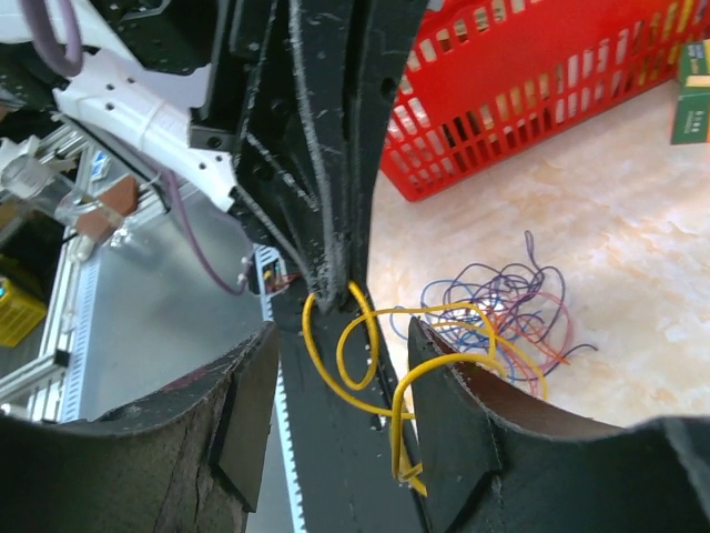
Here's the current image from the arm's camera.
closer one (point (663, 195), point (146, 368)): Point (663, 195).
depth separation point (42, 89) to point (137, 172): 37.4cm.
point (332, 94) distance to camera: 14.3cm.
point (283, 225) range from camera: 17.6cm.
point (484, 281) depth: 46.8cm.
